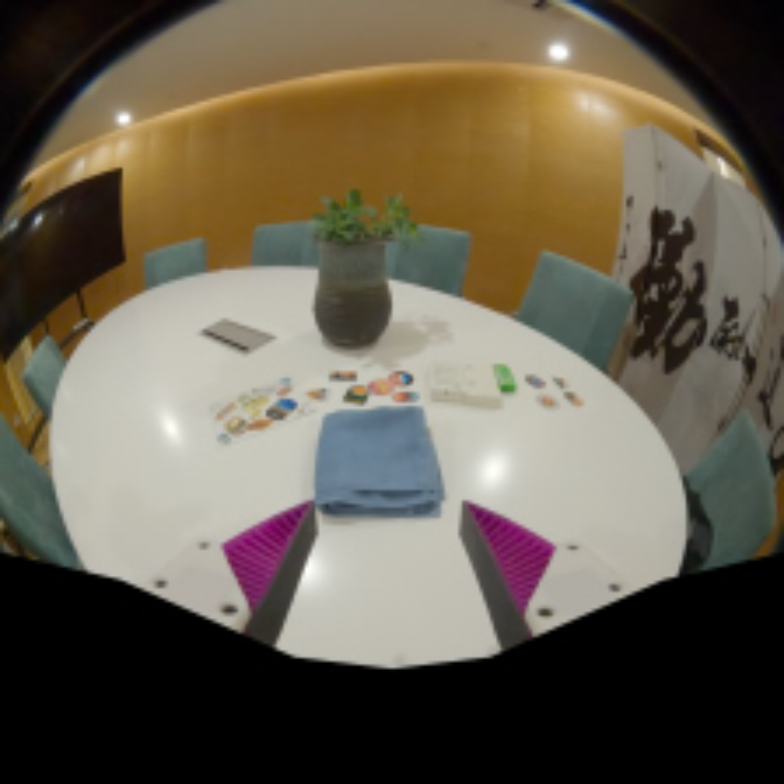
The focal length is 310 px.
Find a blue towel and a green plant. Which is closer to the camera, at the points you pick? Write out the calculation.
Blue towel: pixel (376, 460), depth ≈ 46.1 cm
Green plant: pixel (351, 222), depth ≈ 57.8 cm
Compare the depths: 46.1 < 57.8
Answer: blue towel
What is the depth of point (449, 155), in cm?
207.8
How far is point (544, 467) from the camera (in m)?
0.490
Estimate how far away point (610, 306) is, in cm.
96.9
